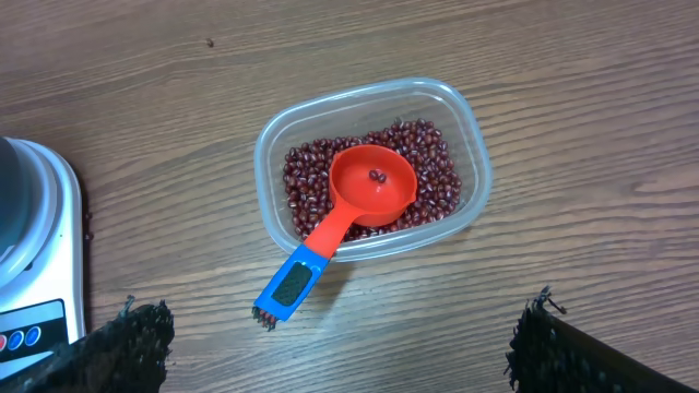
* **end effector to the red scoop at 369,188 axial:** 18.7 centimeters.
* **the red scoop at 369,188 lateral side:** Right.
* **the scale at 39,240 left-right relation to gripper:** Left.
* **end effector to the scale at 39,240 axial:** 17.6 centimeters.
